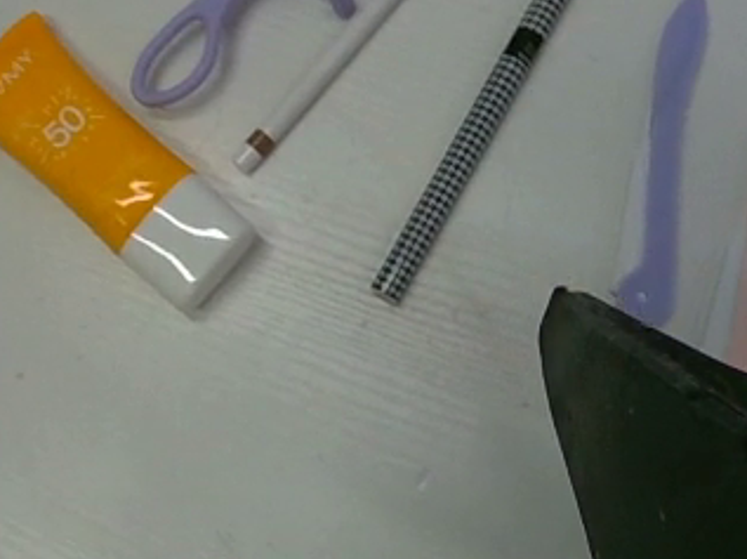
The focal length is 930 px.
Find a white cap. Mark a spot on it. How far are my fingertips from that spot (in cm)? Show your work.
Where the fingertips would meet: pixel (258, 310), depth ≈ 14.9 cm
White cap: pixel (189, 241), depth ≈ 27.9 cm
Ahead = object depth - fingertip depth = 27.9 - 14.9 = 13.0 cm
Right of the fingertips ≈ -2.1 cm
Down from the fingertips ≈ -0.2 cm
Total distance = √(ahead² + right² + down²) = √(13.0² + (-2.1)² + (-0.2)²) = 13.2 cm
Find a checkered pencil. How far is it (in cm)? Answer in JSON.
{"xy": [510, 71], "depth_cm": 28.5}
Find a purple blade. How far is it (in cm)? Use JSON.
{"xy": [646, 291], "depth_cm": 26.4}
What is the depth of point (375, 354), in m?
0.276
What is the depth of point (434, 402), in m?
0.269
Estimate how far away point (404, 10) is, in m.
0.304
